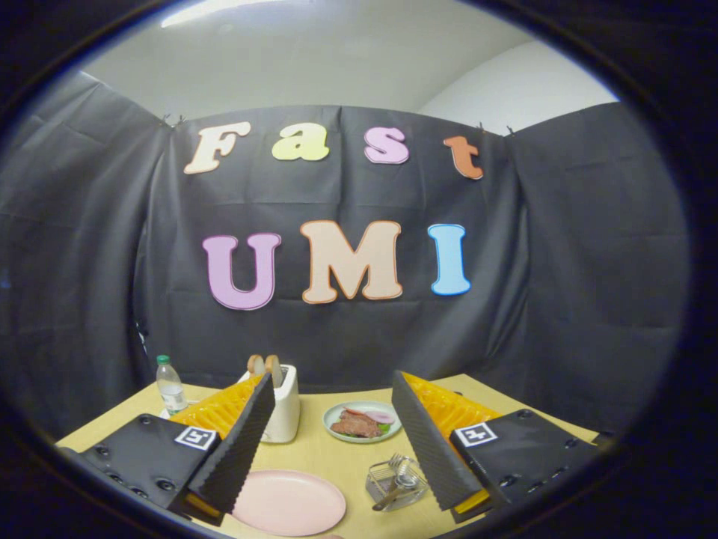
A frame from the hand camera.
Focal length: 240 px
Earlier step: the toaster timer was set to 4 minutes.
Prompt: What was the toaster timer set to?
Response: The toaster timer was set to 4 minutes.

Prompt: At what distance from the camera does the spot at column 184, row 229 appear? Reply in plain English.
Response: It's roughly 0.750 metres from the lens.

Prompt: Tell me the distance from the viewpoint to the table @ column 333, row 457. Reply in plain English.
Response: 0.359 metres or so.

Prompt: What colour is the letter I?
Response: The letter I is blue.

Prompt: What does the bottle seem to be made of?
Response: The bottle seems to be made of clear plastic.

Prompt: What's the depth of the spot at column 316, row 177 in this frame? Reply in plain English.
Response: Approximately 0.848 metres.

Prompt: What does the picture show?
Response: Two gripper fingers reach over a table with a toaster, a bottle, plates and cutlery, in front of a curtain with large letters on it.

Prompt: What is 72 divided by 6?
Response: It's 12.

